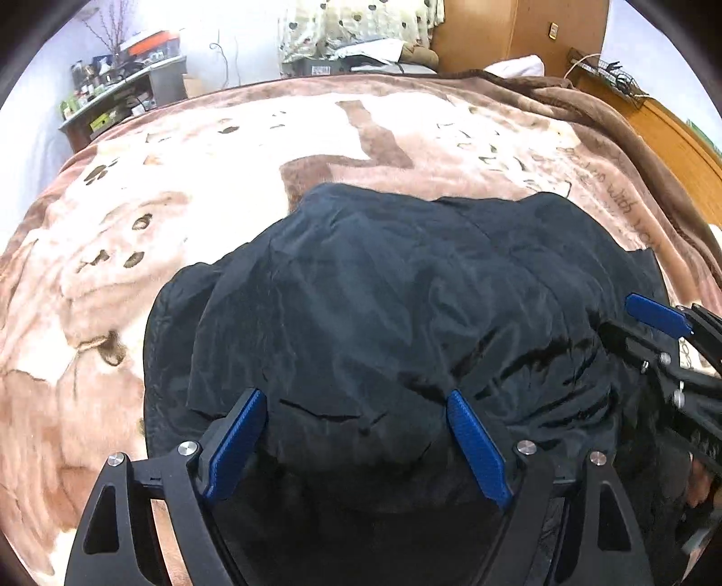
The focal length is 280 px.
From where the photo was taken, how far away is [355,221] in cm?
15.3

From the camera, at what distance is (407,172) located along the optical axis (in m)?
0.323

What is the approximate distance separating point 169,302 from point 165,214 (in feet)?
0.758

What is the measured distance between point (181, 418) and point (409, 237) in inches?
6.11

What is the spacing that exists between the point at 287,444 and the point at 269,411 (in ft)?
0.051

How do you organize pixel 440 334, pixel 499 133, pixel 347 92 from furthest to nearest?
1. pixel 347 92
2. pixel 499 133
3. pixel 440 334

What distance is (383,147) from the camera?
0.363 m

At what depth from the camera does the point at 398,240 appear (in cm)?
14.6

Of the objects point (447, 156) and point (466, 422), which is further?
point (447, 156)

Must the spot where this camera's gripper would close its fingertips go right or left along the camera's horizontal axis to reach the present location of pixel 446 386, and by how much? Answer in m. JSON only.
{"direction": "right", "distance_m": 0.036}

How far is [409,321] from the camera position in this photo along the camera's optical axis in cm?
11.8

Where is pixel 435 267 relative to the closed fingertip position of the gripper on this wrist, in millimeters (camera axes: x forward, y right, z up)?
(4, 38, 59)

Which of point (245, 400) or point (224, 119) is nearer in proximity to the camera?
point (245, 400)

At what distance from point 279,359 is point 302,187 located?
0.240 m

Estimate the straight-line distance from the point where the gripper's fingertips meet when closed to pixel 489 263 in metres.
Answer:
0.097

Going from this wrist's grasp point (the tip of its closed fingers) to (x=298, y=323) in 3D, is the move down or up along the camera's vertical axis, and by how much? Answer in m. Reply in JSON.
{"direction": "up", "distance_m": 0.031}

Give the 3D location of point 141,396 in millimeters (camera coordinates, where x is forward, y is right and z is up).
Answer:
(173, -180, -66)

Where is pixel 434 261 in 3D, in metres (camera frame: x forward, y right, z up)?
(0.137, 0.038, 0.028)

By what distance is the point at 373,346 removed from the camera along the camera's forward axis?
113 millimetres

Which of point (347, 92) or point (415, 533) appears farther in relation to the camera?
point (347, 92)

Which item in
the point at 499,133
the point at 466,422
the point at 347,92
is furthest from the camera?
the point at 347,92

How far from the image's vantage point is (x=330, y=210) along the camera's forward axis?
16.2 centimetres

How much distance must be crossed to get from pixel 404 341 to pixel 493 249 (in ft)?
0.303

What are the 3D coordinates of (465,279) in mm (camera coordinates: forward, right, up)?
(130, 52, 18)

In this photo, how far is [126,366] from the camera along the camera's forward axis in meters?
0.182

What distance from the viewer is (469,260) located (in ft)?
0.464

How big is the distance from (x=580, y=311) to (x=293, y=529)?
0.592 ft
